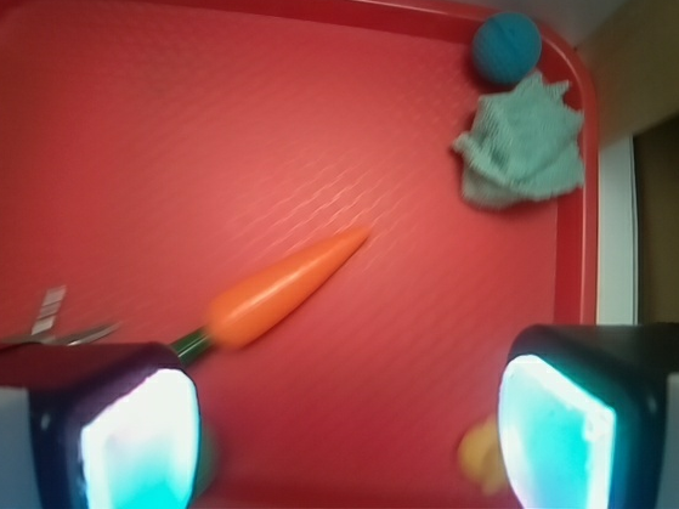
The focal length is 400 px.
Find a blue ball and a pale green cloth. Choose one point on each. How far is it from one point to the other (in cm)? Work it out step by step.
Blue ball: at (507, 41), depth ≈ 21.6 cm
Pale green cloth: at (520, 150), depth ≈ 21.9 cm
Offset in the image plane ≈ 6.0 cm
Depth offset = 21.9 - 21.6 = 0.3 cm
Total distance = √(offset in the image plane² + depth offset²) = √(6.0² + 0.3²) = 6.0 cm
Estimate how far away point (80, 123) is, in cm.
23.1
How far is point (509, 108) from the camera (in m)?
0.229
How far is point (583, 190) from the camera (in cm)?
22.8
